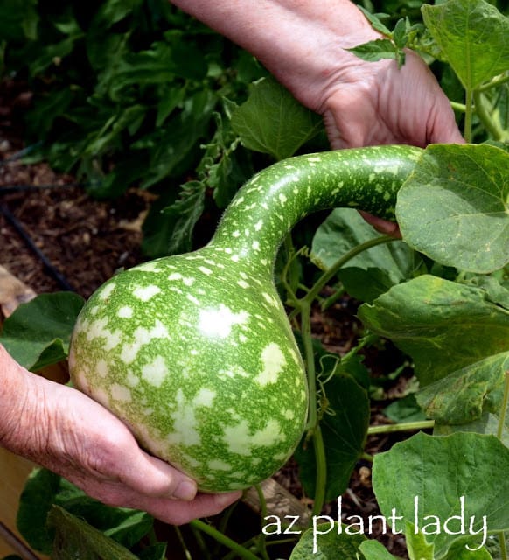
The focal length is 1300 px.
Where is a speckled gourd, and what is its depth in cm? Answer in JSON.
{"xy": [224, 325], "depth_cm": 81.6}
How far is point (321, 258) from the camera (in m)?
1.07
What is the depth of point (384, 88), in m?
1.01
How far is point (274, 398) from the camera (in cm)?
82.0
